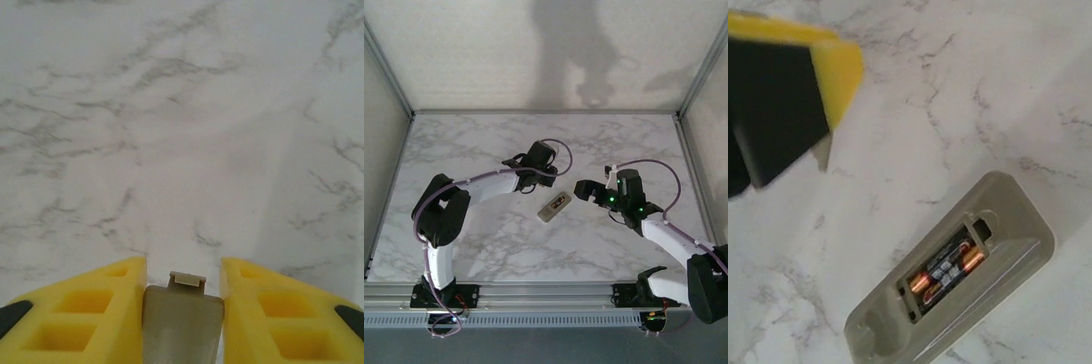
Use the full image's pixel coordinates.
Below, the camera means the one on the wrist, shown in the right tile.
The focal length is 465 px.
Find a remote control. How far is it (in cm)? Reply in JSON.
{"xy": [1010, 222], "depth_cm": 19.8}
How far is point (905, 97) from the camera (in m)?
0.296
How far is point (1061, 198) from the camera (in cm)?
20.6
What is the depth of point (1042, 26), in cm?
23.6
